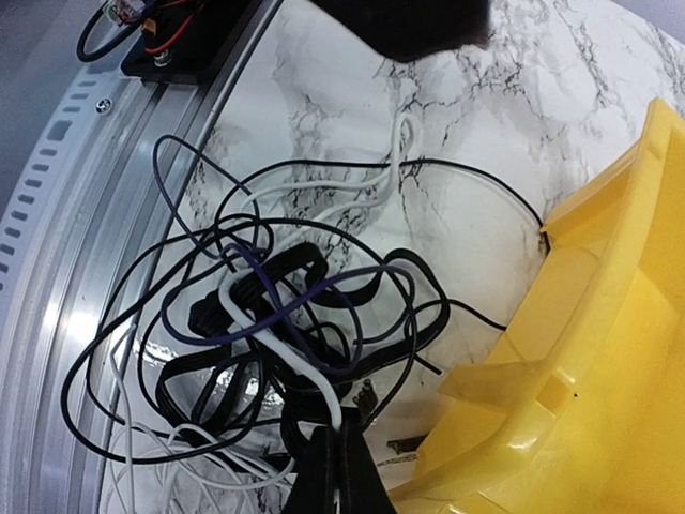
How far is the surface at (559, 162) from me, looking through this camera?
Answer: ~17.5 centimeters
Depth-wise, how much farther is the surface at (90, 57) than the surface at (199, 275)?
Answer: ~2.9 centimeters
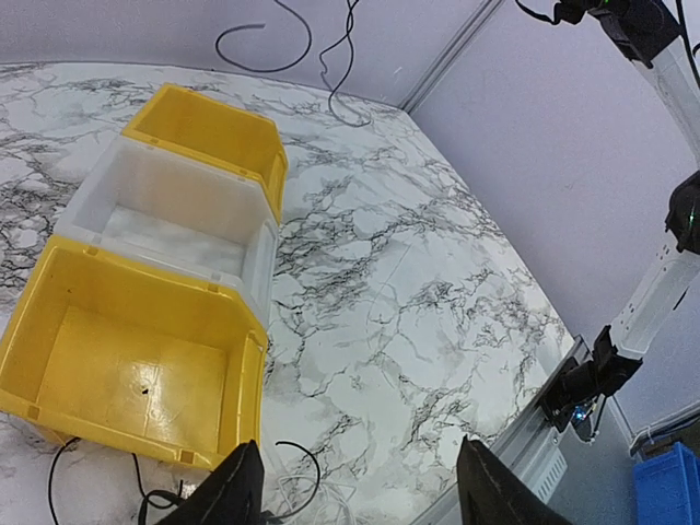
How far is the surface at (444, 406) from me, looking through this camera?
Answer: ~38.9 centimeters
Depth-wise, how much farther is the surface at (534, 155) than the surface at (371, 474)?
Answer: ~43.4 centimeters
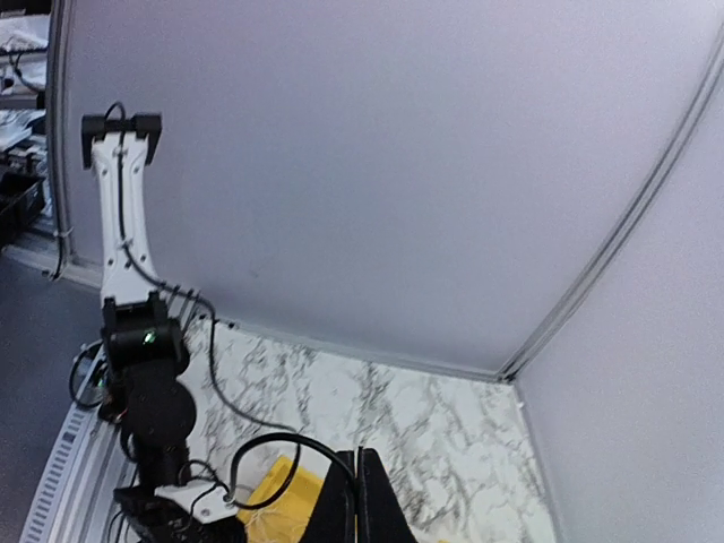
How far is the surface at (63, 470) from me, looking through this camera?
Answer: ~37.9 centimeters
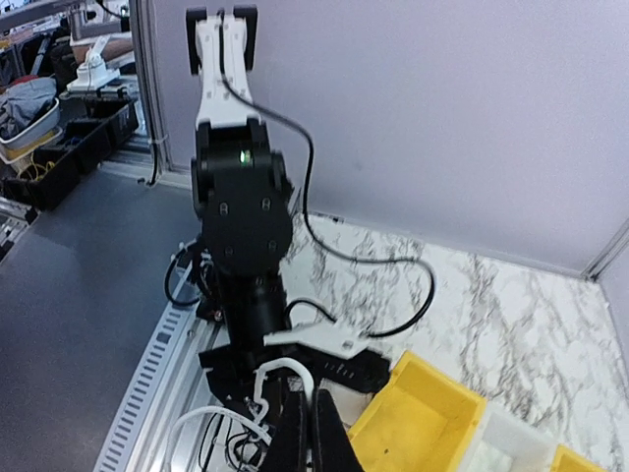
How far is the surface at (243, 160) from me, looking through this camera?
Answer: ~28.4 centimeters
